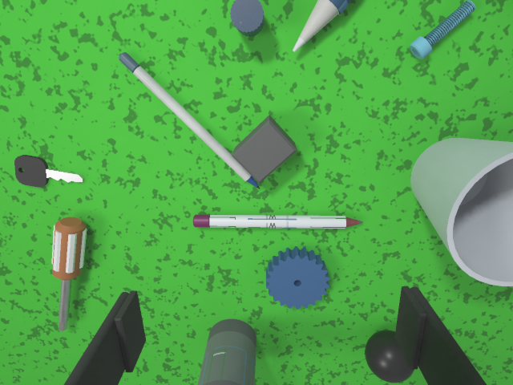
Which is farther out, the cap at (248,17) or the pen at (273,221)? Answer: the pen
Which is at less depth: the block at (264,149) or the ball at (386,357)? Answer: the block
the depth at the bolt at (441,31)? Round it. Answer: about 21 cm
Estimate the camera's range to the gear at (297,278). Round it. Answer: about 27 cm
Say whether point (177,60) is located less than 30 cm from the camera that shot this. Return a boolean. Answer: true
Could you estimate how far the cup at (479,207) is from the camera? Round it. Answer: about 24 cm
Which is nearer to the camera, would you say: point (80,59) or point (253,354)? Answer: point (80,59)
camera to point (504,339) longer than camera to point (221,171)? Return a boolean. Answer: true
